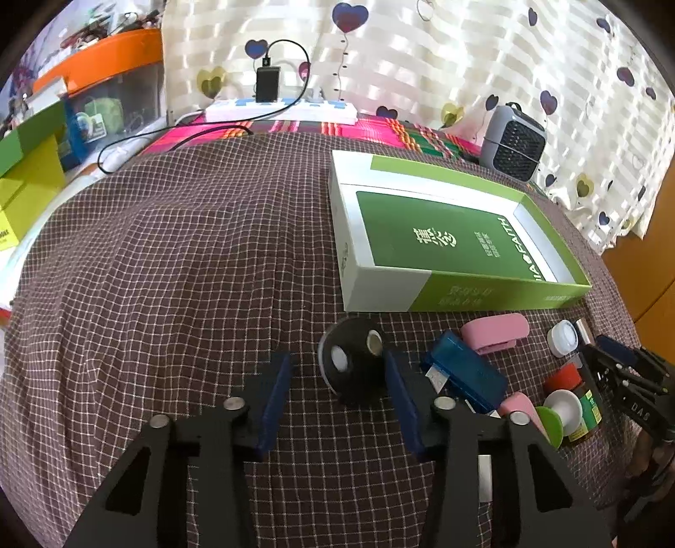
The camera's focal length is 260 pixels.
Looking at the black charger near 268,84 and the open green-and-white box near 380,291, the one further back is the black charger.
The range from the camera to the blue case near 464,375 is 0.118 meters.
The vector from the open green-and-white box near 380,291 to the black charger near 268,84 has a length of 0.403 meters.
